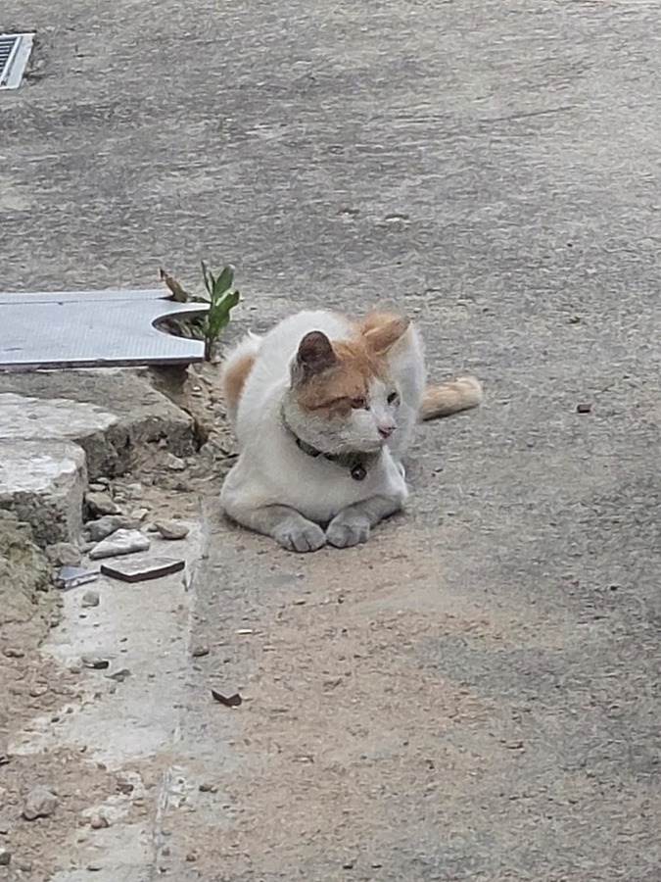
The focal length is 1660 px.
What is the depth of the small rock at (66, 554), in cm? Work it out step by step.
Opposite edges: (45, 554), (81, 554)
True size: about 7.9 cm
Size in pixels = 81 - 45 = 36 px
Distance from the camera = focal length * true size / size in pixels = 1660 * 7.9 / 36 = 364.3 cm
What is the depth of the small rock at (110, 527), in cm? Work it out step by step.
Opposite edges: (88, 538), (138, 521)
True size: about 12.0 cm
Size in pixels = sqrt((138 - 88)^2 + (538 - 521)^2) = 53 px
Distance from the camera = focal length * true size / size in pixels = 1660 * 12.0 / 53 = 375.8 cm
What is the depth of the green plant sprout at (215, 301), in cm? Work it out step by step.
Opposite edges: (204, 262), (205, 360)
True size: about 27.4 cm
Size in pixels = sqrt((205 - 204)^2 + (360 - 262)^2) = 98 px
Distance from the camera = focal length * true size / size in pixels = 1660 * 27.4 / 98 = 464.1 cm
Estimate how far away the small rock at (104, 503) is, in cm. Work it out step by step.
Opposite edges: (86, 511), (121, 511)
True size: about 8.1 cm
Size in pixels = 121 - 86 = 35 px
Distance from the camera = focal length * true size / size in pixels = 1660 * 8.1 / 35 = 384.2 cm
